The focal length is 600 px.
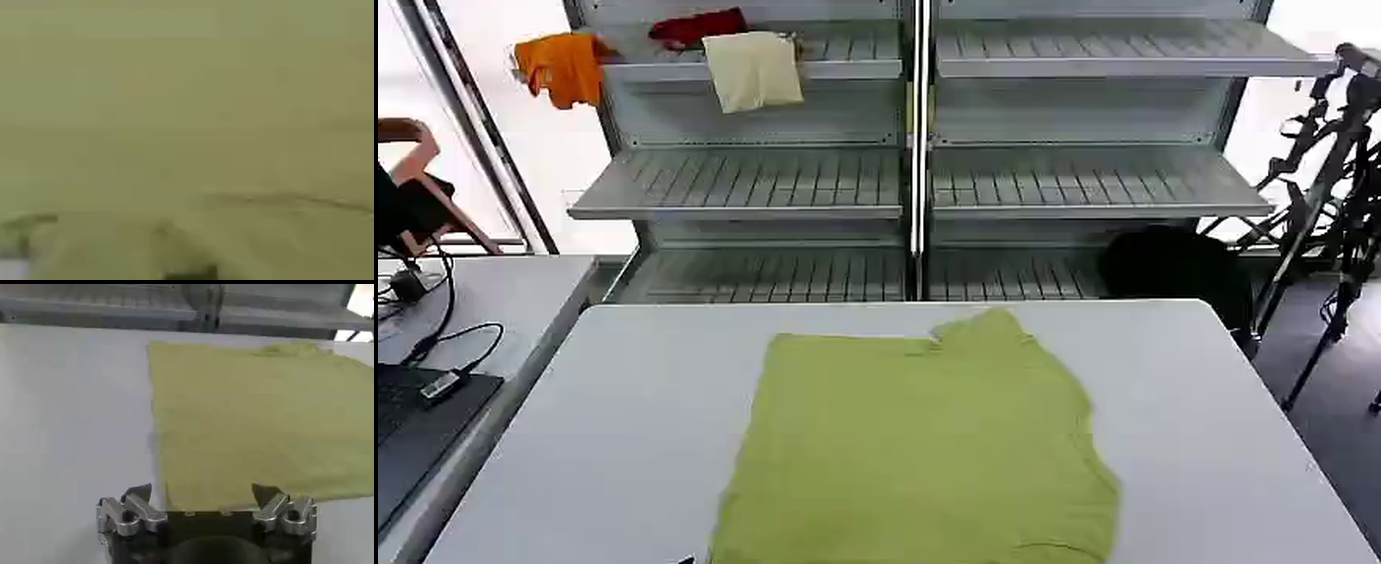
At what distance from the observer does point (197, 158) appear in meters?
0.342

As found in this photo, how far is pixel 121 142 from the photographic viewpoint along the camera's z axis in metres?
0.364

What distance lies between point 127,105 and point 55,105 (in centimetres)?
4.5

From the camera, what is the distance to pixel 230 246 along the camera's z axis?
28.3 cm

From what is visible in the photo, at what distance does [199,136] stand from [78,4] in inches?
8.12

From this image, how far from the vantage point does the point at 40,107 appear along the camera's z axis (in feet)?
1.317

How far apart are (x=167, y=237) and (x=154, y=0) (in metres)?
0.259

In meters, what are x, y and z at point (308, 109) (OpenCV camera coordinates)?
(0.074, -0.019, 0.363)

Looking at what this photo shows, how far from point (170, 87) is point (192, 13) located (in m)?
0.101

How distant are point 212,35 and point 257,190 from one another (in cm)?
16.8

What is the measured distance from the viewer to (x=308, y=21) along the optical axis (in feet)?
1.461

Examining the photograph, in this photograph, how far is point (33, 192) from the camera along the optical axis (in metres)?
0.339

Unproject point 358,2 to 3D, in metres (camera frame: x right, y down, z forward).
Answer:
(0.134, -0.109, 0.458)

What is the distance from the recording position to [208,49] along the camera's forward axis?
430 millimetres

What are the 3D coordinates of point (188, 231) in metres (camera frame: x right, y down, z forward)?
(0.002, 0.044, 0.294)

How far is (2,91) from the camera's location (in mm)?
422

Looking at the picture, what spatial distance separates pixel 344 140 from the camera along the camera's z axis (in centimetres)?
33.6
